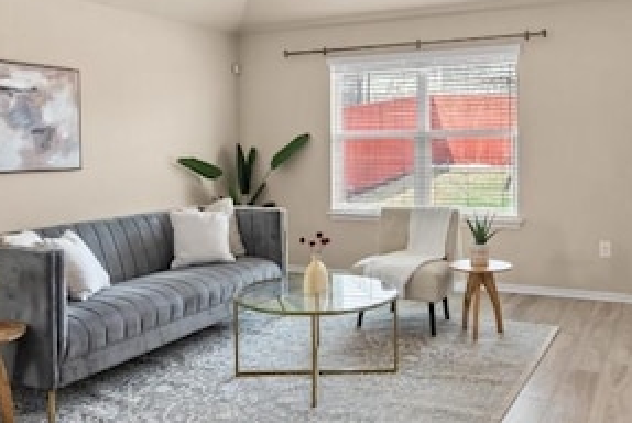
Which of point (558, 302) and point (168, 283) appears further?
point (558, 302)

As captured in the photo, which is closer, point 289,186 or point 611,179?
point 611,179

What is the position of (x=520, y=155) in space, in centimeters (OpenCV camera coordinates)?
(176, -49, 540)

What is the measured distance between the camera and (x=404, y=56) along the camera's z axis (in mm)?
5842

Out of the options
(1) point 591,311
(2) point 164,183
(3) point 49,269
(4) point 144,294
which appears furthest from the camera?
(2) point 164,183

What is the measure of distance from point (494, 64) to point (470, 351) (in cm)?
269

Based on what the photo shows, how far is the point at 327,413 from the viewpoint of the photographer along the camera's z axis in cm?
314

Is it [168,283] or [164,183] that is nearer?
[168,283]

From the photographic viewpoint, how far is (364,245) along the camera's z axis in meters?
6.25

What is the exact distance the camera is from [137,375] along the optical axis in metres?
3.69

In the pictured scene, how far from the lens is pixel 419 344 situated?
4.10m

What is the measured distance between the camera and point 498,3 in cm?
526

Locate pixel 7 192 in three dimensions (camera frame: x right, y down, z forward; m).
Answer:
(-2.08, -0.15, 4.58)

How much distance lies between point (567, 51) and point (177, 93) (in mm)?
3441

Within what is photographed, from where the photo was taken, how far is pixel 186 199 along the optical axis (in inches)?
244

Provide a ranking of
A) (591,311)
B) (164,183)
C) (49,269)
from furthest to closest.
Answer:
(164,183), (591,311), (49,269)

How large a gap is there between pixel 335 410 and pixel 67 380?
49.3 inches

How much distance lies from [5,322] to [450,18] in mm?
4169

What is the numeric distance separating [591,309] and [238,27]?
4.21 metres

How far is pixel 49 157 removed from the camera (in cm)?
482

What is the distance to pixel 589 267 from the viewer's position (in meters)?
5.21

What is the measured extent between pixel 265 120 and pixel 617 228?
11.4 ft

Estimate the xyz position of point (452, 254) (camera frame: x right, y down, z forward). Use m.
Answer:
(0.99, 0.29, 4.63)
